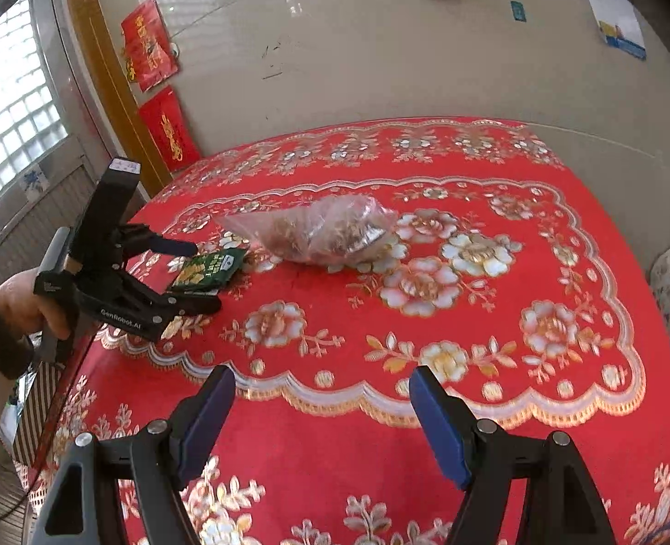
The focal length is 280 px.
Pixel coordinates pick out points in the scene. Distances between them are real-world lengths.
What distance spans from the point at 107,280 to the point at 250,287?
12.6 cm

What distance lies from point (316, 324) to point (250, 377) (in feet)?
0.198

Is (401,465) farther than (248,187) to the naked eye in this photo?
No

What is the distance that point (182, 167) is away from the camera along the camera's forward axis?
74.1 cm

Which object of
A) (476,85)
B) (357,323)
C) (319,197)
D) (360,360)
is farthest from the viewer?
(476,85)

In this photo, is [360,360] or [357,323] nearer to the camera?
[360,360]

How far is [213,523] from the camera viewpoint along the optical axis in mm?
104

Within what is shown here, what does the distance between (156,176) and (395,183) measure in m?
0.788

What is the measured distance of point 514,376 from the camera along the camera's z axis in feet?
0.447

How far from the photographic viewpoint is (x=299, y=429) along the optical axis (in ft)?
0.476

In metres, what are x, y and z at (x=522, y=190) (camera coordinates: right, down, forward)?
(0.217, -0.098, 0.265)

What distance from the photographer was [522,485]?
9.0 centimetres

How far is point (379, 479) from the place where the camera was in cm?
11.6

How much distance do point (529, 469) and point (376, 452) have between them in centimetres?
9.1

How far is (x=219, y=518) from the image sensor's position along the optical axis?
106 millimetres

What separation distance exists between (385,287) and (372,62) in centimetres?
52.1

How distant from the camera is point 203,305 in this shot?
8.54 inches

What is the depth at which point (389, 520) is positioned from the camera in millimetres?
97

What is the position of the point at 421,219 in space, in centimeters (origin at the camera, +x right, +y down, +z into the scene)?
(8.4, -5.2, 26.2)

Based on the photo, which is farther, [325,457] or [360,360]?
[360,360]

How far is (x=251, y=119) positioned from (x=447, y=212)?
57.4cm

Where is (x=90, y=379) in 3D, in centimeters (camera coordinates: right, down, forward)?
(-26.1, 11.0, 20.1)

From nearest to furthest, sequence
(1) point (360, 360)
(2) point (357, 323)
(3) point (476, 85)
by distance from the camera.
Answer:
(1) point (360, 360)
(2) point (357, 323)
(3) point (476, 85)
